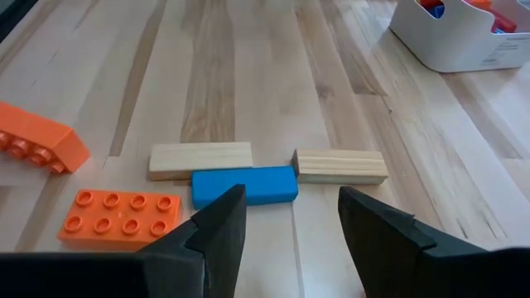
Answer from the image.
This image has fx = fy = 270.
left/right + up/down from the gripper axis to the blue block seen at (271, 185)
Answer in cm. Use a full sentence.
In the end effector's frame, pointing the fingers straight at the blue block seen at (271, 185) calls for a shift of 0.9 cm left and 3.7 cm down.

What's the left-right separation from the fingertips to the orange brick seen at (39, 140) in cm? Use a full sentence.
The sideways correction needed to align the end effector with the orange brick seen at (39, 140) is 15.9 cm left.

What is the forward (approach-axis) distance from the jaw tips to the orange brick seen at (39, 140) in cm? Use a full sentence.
To be level with the orange brick seen at (39, 140), the gripper must still advance 6.7 cm.

